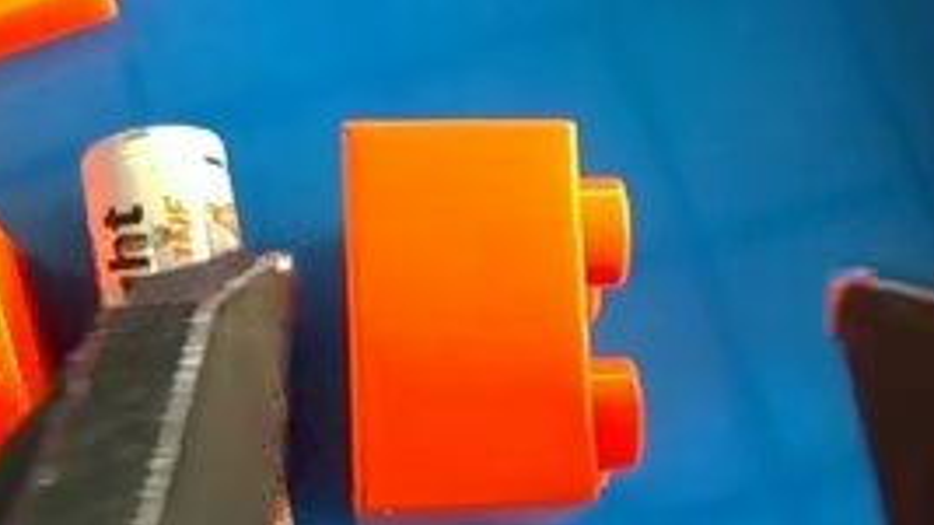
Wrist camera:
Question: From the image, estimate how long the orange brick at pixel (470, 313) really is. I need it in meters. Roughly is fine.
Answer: Based on the photo, the length of the orange brick at pixel (470, 313) is estimated at 0.03 meters.

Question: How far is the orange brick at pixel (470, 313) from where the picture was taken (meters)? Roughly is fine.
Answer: In camera coordinates, the orange brick at pixel (470, 313) has a depth of 0.10 meters.

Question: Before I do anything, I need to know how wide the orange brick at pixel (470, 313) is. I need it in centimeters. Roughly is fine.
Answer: Width-wise, the orange brick at pixel (470, 313) comes in at 2 centimeters.

